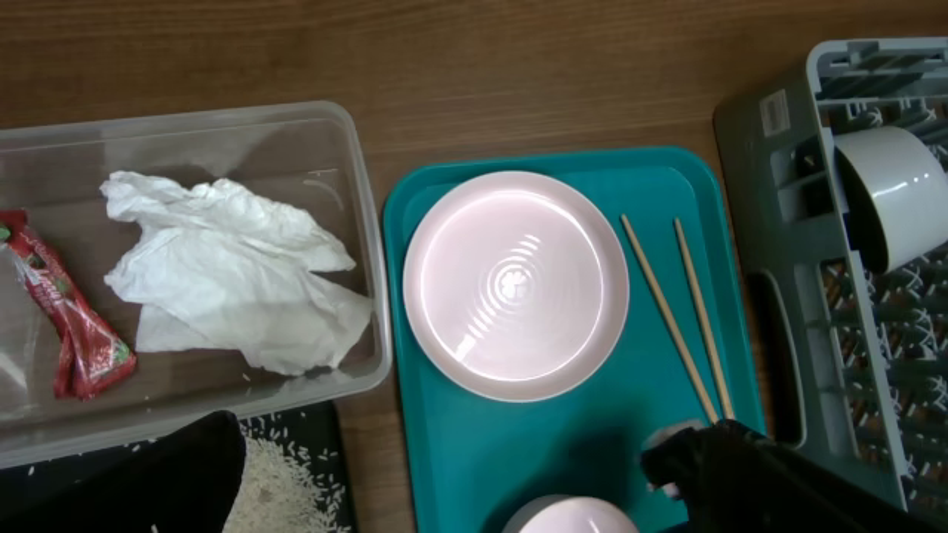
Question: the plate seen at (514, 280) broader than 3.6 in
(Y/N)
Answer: Y

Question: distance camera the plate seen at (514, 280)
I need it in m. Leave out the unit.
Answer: 0.404

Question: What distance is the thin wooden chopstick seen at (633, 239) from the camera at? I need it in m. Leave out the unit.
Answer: 0.432

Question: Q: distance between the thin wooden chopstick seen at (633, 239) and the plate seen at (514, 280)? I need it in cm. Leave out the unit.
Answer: 11.8

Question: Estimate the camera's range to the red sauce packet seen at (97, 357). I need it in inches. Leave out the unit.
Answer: 13.1

